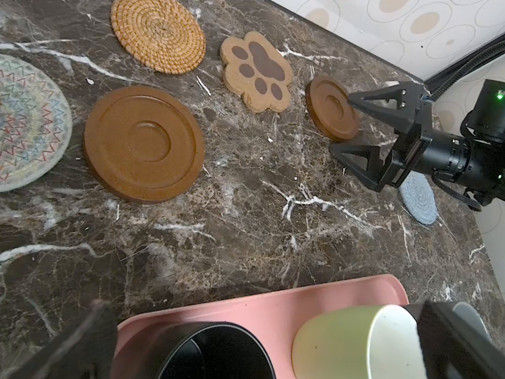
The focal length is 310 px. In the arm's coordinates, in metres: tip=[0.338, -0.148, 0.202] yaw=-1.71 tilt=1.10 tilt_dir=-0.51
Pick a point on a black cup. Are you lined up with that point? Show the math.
Black cup: at (196, 368)
Going straight down, the gripper lands at: (115, 332)
Gap right in the picture ≈ 0.065 m
Gap up in the picture ≈ -0.024 m
Picture right, in the arm's axes = (cos(yaw), sin(yaw)) = (cos(-1.71), sin(-1.71)) = (-0.139, -0.990)
Picture up, in the arm's axes = (-sin(yaw), cos(yaw)) = (0.990, -0.139)
Move = gap right · picture right + gap up · picture up = 0.065 · (-0.139, -0.990) + (-0.024) · (0.990, -0.139) = (-0.033, -0.061) m
New position = tip + move = (0.338, -0.148) + (-0.033, -0.061) = (0.305, -0.209) m
Distance to move = √((-0.033)² + (-0.061)²) = 0.069 m
Lined up (within 0.02 m)? 0.069 ≥ 0.02, so no
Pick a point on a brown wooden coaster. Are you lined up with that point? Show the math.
Brown wooden coaster: at (145, 141)
Going straight down, the gripper lands at: (115, 332)
Gap right in the picture ≈ -0.008 m (as if seen from straight overhead; perspective puts the point's pixel right of the landing spot)
Gap up in the picture ≈ 0.147 m
Picture right, in the arm's axes = (cos(yaw), sin(yaw)) = (cos(-1.71), sin(-1.71)) = (-0.139, -0.990)
Picture up, in the arm's axes = (-sin(yaw), cos(yaw)) = (0.990, -0.139)
Move = gap right · picture right + gap up · picture up = -0.008 · (-0.139, -0.990) + 0.147 · (0.990, -0.139) = (0.147, -0.013) m
New position = tip + move = (0.338, -0.148) + (0.147, -0.013) = (0.485, -0.161) m
Distance to move = √(0.147² + (-0.013)²) = 0.148 m
Lined up (within 0.02 m)? 0.148 ≥ 0.02, so no
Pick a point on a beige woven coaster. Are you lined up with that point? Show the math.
Beige woven coaster: at (157, 29)
Going straight down, the gripper lands at: (115, 332)
Gap right in the picture ≈ -0.019 m (as if seen from straight overhead; perspective puts the point's pixel right of the landing spot)
Gap up in the picture ≈ 0.281 m
Picture right, in the arm's axes = (cos(yaw), sin(yaw)) = (cos(-1.71), sin(-1.71)) = (-0.139, -0.990)
Picture up, in the arm's axes = (-sin(yaw), cos(yaw)) = (0.990, -0.139)
Move = gap right · picture right + gap up · picture up = -0.019 · (-0.139, -0.990) + 0.281 · (0.990, -0.139) = (0.281, -0.020) m
New position = tip + move = (0.338, -0.148) + (0.281, -0.020) = (0.619, -0.168) m
Distance to move = √(0.281² + (-0.020)²) = 0.282 m
Lined up (within 0.02 m)? 0.282 ≥ 0.02, so no
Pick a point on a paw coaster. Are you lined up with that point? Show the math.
Paw coaster: at (257, 75)
Going straight down, the gripper lands at: (115, 332)
Gap right in the picture ≈ 0.116 m
Gap up in the picture ≈ 0.284 m
Picture right, in the arm's axes = (cos(yaw), sin(yaw)) = (cos(-1.71), sin(-1.71)) = (-0.139, -0.990)
Picture up, in the arm's axes = (-sin(yaw), cos(yaw)) = (0.990, -0.139)
Move = gap right · picture right + gap up · picture up = 0.116 · (-0.139, -0.990) + 0.284 · (0.990, -0.139) = (0.265, -0.154) m
New position = tip + move = (0.338, -0.148) + (0.265, -0.154) = (0.603, -0.302) m
Distance to move = √(0.265² + (-0.154)²) = 0.306 m
Lined up (within 0.02 m)? 0.306 ≥ 0.02, so no
